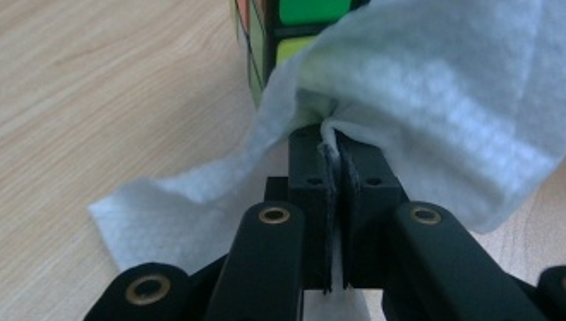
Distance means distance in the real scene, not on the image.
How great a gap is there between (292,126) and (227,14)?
0.404 ft

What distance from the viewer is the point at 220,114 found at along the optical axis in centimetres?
17.2

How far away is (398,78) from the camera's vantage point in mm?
89

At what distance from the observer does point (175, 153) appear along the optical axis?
0.16 m

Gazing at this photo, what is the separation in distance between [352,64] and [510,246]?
0.354 ft

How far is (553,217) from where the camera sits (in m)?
0.15

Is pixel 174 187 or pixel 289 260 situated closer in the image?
pixel 289 260

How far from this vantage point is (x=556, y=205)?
0.15 m

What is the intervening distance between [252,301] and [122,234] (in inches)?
4.26

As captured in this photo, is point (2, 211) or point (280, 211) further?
point (2, 211)

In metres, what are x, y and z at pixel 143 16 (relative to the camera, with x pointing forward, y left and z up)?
(0.200, 0.075, 0.078)

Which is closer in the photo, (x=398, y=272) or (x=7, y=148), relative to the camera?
(x=398, y=272)

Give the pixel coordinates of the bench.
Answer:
(59, 67)

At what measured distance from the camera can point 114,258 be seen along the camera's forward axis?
5.53 inches

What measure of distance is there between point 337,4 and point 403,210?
52 mm

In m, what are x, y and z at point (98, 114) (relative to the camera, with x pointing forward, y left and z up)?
(0.170, 0.083, 0.021)

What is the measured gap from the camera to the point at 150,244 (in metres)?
0.14

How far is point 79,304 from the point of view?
13.3 cm
